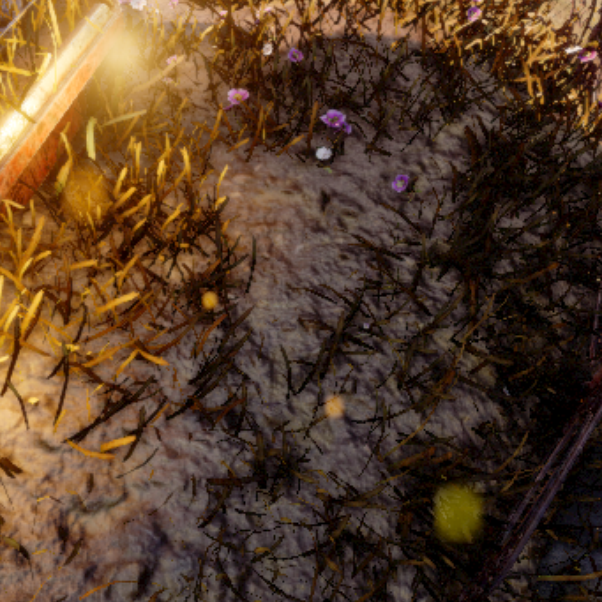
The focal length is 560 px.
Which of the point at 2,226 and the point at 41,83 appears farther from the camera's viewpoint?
the point at 2,226

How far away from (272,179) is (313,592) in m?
3.33

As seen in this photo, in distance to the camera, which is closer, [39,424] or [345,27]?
[39,424]

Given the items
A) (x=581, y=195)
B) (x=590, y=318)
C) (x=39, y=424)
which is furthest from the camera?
(x=581, y=195)

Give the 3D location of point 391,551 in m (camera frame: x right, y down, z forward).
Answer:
(0.46, 1.32, 2.90)

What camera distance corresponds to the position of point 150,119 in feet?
16.9

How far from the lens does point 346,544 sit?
2.78 meters

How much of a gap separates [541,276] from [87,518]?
358 cm

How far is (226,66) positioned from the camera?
5.98 metres

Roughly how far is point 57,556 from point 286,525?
3.63 ft

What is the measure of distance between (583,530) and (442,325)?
1.71 m

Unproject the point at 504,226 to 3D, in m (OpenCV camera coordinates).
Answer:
(1.56, -0.55, 4.57)

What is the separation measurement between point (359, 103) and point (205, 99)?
143 centimetres

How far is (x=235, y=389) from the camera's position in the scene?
3.32 metres

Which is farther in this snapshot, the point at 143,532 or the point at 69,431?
the point at 69,431

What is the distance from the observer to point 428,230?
4.51 m

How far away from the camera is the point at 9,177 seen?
10.8 ft

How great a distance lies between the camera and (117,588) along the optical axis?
2.43 m

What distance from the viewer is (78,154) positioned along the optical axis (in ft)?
16.3

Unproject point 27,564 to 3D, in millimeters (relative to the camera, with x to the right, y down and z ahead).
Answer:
(-1226, 1179, 2357)

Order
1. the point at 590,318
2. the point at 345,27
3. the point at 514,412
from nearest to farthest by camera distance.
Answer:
1. the point at 514,412
2. the point at 590,318
3. the point at 345,27

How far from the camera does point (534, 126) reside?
5.36 metres

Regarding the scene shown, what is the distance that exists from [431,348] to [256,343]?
3.65 ft
